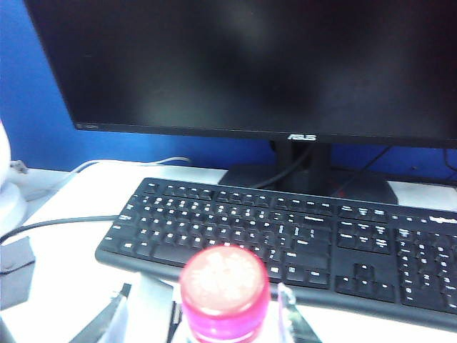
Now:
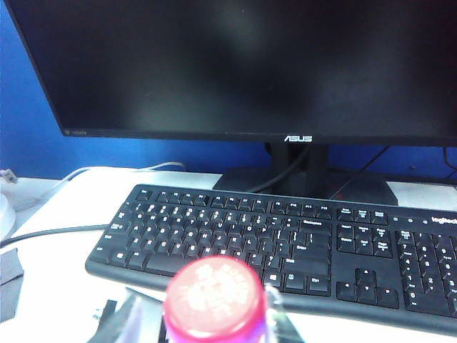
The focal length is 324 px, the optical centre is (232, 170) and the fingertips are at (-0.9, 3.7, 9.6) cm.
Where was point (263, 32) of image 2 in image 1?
[269, 33]
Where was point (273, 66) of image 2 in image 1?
[279, 66]
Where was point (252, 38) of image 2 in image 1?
[259, 39]
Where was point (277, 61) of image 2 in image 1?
[282, 61]
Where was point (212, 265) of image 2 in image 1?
[222, 253]
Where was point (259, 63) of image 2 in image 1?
[265, 63]
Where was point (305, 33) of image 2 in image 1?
[310, 34]
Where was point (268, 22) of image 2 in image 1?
[275, 23]
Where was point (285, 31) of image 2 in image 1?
[292, 32]
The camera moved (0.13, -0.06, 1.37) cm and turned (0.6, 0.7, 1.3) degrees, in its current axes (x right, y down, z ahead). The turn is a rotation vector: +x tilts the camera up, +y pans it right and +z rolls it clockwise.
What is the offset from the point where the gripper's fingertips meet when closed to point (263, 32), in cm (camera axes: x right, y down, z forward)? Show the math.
Same point in image 1: (269, 33)
Lens distortion: small
Without the rotation = (269, 33) rotated by (-0.6, -0.7, -1.3) degrees = (262, 36)
Parallax in y = 36 − 32 = 4 px, too small to triangulate
Depth by eye ≈ 30.4 cm
Right of the camera = (x − centre x) × depth / focal length = (263 − 232) × 30.4 / 324 = 2.9 cm
Down from the camera = (y − centre y) × depth / focal length = (32 − 170) × 30.4 / 324 = -12.9 cm
Offset = (right, down, depth) − fingertips = (2.9, -12.9, 30.4) − (-0.9, 3.7, 9.6) = (3.8, -16.6, 20.8) cm
Would the fingertips close on that exact spot? no
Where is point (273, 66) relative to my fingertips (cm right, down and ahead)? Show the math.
Same point in image 1: (279, 66)
Lens distortion: small
Without the rotation = (279, 66) rotated by (-0.6, -0.7, -1.3) degrees = (272, 69)
Parallax in y = 69 − 66 = 3 px, too small to triangulate
Depth by eye ≈ 32.1 cm
Right of the camera = (x − centre x) × depth / focal length = (273 − 232) × 32.1 / 324 = 4.1 cm
Down from the camera = (y − centre y) × depth / focal length = (66 − 170) × 32.1 / 324 = -10.3 cm
Offset = (right, down, depth) − fingertips = (4.1, -10.3, 32.1) − (-0.9, 3.7, 9.6) = (5.0, -14.0, 22.5) cm
Would the fingertips close on that exact spot? no
